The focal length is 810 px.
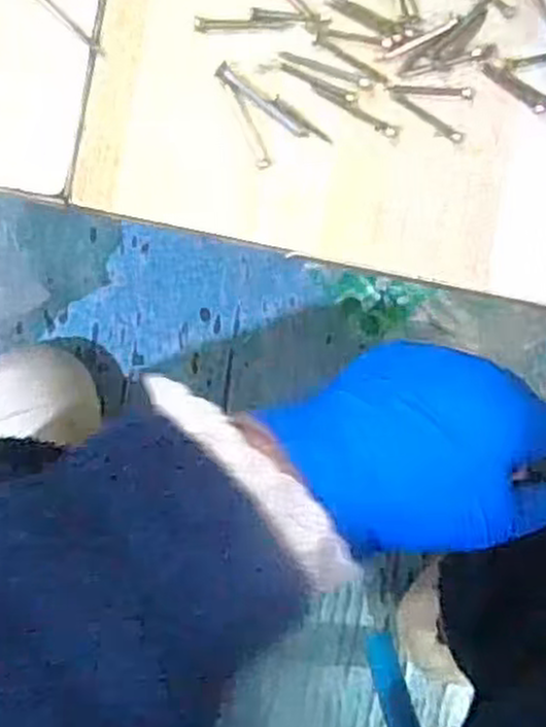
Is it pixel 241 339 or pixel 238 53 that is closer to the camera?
pixel 238 53

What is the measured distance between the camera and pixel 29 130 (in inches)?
10.51

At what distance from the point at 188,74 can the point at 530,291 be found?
5.81 inches

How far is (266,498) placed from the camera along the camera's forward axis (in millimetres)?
248

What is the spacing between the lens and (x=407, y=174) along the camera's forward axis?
29.4 cm

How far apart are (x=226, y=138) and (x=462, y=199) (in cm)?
9.0

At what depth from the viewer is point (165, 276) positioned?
2.404 ft

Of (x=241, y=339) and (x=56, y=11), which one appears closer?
(x=56, y=11)

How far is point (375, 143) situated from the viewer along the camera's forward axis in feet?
0.95

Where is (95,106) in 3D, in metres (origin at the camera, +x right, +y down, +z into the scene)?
(-0.061, -0.088, 0.270)

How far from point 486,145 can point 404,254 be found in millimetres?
51

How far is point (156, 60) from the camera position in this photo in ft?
0.89

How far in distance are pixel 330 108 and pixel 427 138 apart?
0.125ft

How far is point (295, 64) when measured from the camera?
280 mm

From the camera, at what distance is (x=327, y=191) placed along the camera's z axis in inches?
11.30

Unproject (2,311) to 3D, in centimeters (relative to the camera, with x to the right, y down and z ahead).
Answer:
(-23.5, -4.6, 69.3)

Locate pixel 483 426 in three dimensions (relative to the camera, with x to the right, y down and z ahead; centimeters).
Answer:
(7.4, 2.2, 29.0)

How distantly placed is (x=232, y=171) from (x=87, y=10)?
0.239 feet

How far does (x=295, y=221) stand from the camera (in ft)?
0.93

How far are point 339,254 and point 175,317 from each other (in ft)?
1.51

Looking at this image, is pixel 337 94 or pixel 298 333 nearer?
pixel 337 94
